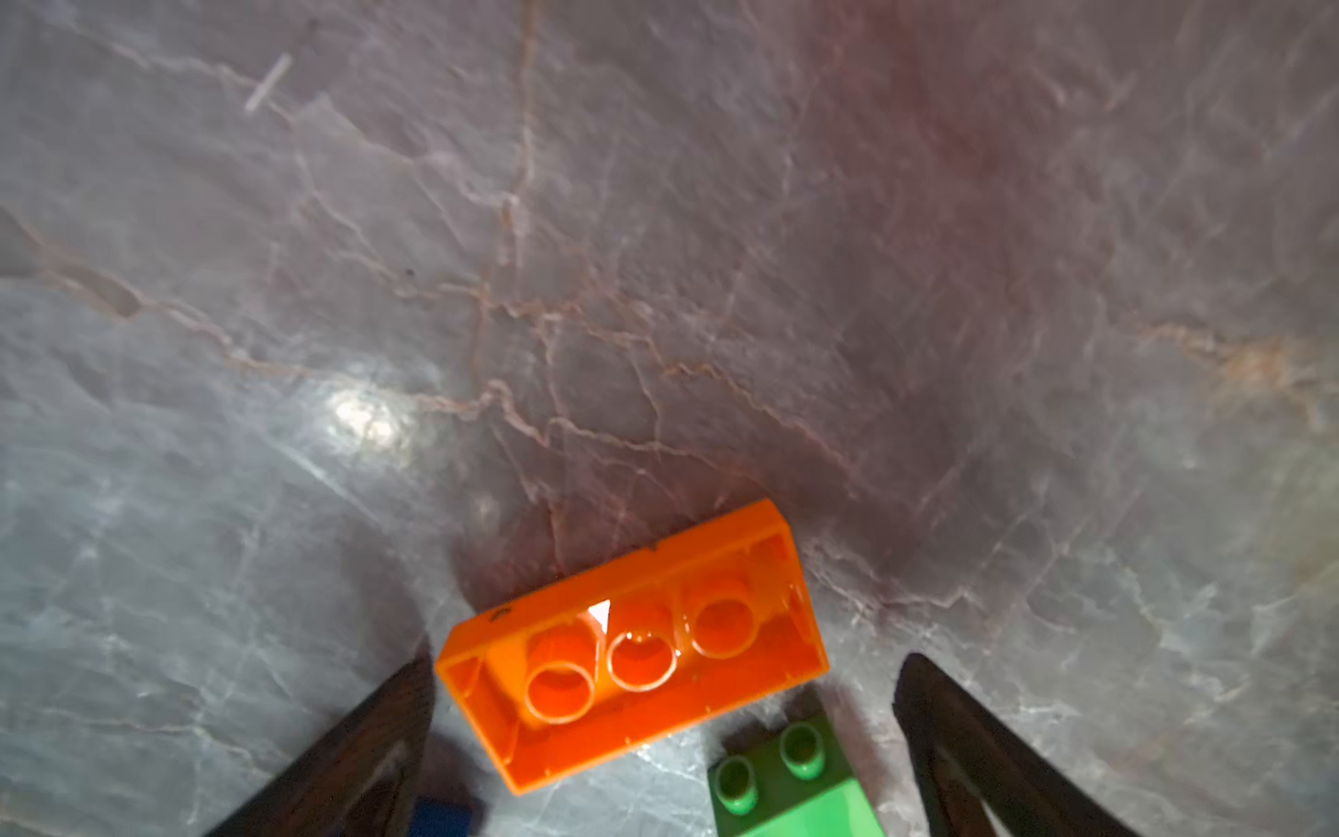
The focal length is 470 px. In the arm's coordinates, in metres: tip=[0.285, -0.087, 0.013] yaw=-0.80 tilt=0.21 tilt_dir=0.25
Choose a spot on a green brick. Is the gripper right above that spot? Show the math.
Green brick: pixel (825, 806)
Spot straight below the gripper: (660, 688)
Offset right in the image ≈ 0.034 m
Offset up in the image ≈ -0.026 m
Image right, in the arm's axes = (cos(yaw), sin(yaw)) = (cos(-0.80), sin(-0.80)) = (0.697, -0.717)
Image up, in the arm's axes = (-sin(yaw), cos(yaw)) = (0.717, 0.697)
Move = offset right × image right + offset up × image up = 0.034 × (0.697, -0.717) + (-0.026) × (0.717, 0.697) = (0.005, -0.042) m
Target = tip + move = (0.285, -0.087) + (0.005, -0.042) = (0.290, -0.129) m
Length of the move = √(0.005² + (-0.042)²) = 0.042 m
Lined up (within 0.02 m)? 0.042 ≥ 0.02, so no
